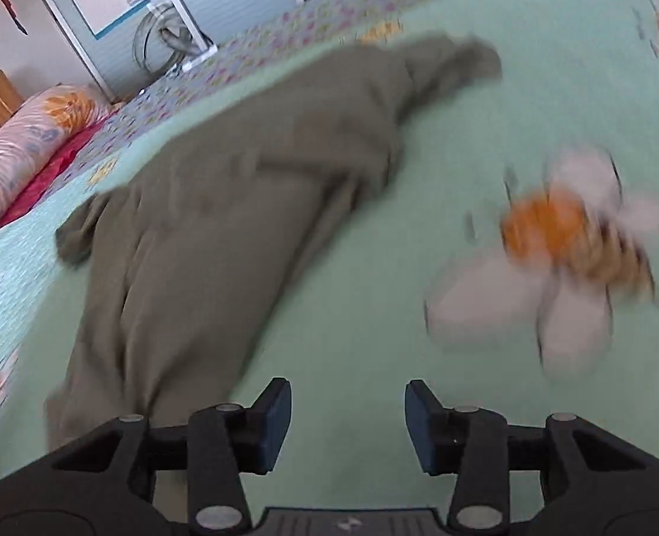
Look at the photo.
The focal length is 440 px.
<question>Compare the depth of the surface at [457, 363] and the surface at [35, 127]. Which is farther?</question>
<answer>The surface at [35, 127].</answer>
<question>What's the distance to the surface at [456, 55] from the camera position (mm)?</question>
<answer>About 351mm.</answer>
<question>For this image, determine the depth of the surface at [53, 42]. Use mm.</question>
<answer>About 1925mm.</answer>
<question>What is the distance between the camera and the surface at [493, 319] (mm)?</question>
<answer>About 182mm.</answer>
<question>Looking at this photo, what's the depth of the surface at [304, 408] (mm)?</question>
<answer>About 196mm.</answer>
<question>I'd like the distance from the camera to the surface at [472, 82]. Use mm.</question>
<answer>About 351mm.</answer>
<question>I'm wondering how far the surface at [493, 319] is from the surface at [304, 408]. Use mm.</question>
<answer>About 94mm.</answer>
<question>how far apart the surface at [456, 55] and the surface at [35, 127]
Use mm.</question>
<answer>About 1359mm.</answer>
